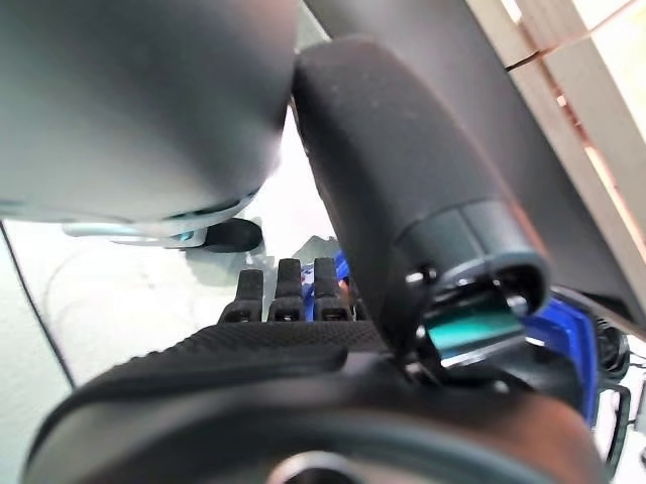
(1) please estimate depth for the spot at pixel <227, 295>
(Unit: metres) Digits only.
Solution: 0.609
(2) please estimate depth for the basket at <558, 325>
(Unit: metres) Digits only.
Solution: 0.416
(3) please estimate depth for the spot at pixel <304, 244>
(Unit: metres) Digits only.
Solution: 0.640
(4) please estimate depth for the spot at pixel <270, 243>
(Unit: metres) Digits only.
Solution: 0.629
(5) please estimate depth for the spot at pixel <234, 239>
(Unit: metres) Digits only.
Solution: 0.574
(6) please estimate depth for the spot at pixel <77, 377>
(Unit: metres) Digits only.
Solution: 0.548
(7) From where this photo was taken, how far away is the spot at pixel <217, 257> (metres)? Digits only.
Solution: 0.608
